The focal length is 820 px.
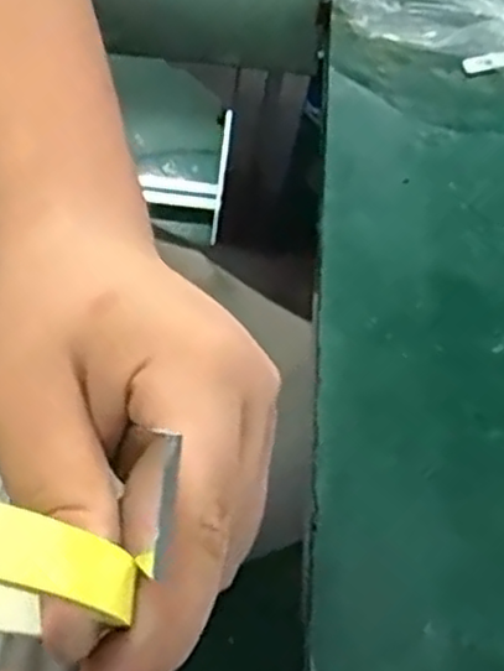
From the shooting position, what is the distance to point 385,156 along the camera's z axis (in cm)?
34.2

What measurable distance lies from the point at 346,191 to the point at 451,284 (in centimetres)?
5.4

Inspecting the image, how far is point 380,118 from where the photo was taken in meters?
0.35

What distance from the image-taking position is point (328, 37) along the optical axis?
1.234ft

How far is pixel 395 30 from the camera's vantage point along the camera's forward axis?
0.36m

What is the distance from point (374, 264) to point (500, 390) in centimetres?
6.3

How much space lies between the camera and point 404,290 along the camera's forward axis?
1.038ft

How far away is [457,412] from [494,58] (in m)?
0.17

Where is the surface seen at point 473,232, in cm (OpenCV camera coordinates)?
(8.7, -4.2, 33.1)

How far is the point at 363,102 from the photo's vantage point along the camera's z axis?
35.6 cm

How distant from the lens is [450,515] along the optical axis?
0.932 ft

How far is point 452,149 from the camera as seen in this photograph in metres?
0.35

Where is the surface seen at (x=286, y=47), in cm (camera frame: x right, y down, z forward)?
(1.7, -13.4, 37.1)

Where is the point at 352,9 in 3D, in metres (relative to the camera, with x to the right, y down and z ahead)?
(0.046, -0.150, 0.366)

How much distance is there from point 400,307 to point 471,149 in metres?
0.09

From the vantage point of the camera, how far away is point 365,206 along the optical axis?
1.086ft
